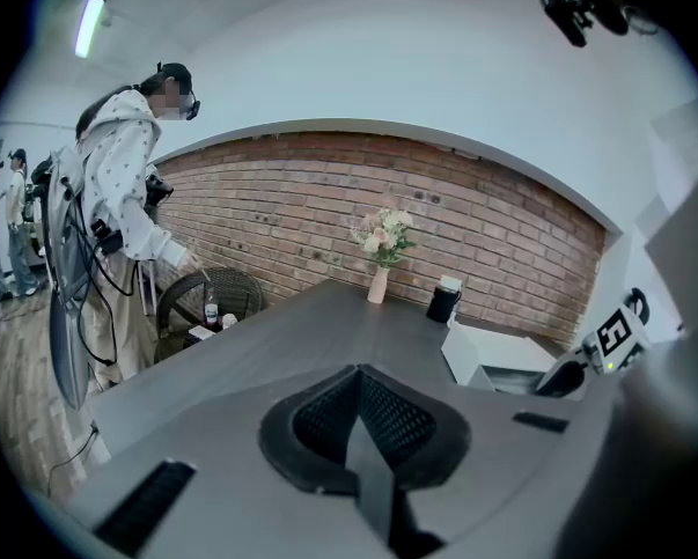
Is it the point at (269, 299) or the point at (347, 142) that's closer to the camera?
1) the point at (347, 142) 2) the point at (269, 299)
1
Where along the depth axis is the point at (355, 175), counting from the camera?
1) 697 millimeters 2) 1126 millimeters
1
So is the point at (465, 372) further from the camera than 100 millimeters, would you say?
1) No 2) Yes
2
